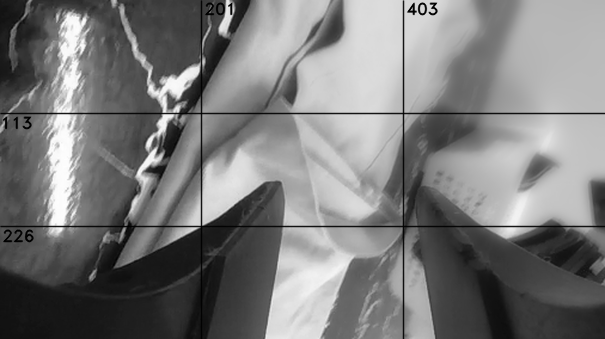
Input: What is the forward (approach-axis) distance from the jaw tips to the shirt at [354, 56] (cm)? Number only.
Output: 12.3
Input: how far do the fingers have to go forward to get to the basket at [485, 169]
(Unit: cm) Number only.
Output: 20.5
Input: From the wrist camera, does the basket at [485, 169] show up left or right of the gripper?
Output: right
